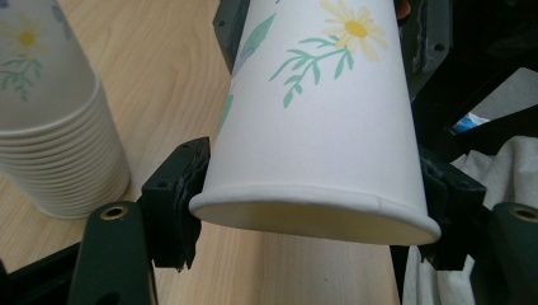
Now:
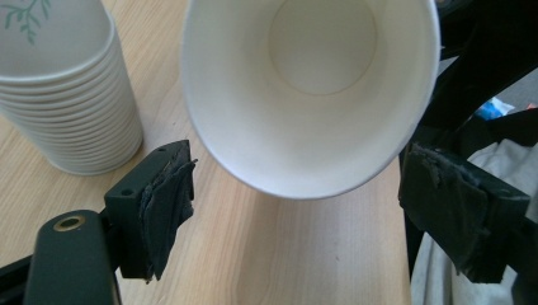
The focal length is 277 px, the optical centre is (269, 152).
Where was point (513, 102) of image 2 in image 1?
[488, 116]
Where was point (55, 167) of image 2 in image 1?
[44, 213]
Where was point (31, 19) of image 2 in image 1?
[24, 81]
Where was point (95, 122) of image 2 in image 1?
[83, 166]
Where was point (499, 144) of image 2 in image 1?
[467, 155]
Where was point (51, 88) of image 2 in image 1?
[42, 138]
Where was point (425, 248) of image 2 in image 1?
[412, 262]
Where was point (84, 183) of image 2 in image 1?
[73, 227]
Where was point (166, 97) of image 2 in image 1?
[152, 138]
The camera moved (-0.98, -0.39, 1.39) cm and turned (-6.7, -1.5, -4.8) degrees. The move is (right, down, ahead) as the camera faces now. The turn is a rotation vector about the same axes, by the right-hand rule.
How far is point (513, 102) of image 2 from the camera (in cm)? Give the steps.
In image 1: (488, 116)
Lens distortion: small
Without the rotation = (488, 116) rotated by (6.7, 1.5, 4.8) degrees = (508, 101)
Shift in x = 508 - 513 = -5 px, too small to triangulate
Depth ~ 149.6 cm
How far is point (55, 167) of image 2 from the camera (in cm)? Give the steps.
In image 1: (44, 213)
Lens distortion: small
Without the rotation = (44, 213) rotated by (6.7, 1.5, 4.8) degrees = (56, 161)
Shift in y = 161 - 167 = -6 px, too small to triangulate
Depth ~ 20.3 cm
